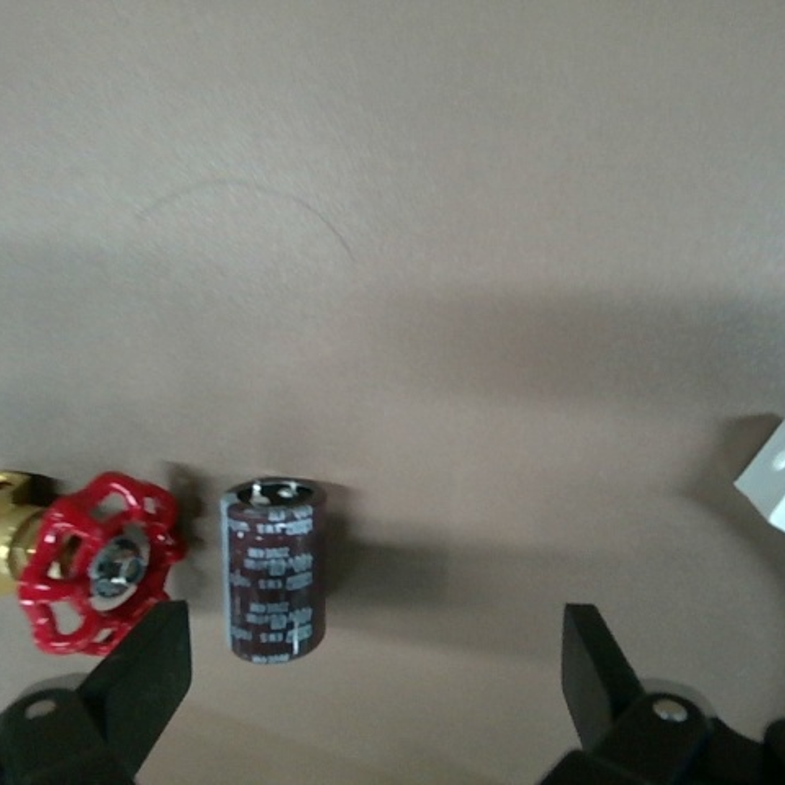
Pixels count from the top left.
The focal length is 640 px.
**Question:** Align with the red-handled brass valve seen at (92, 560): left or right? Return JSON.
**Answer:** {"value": "left"}

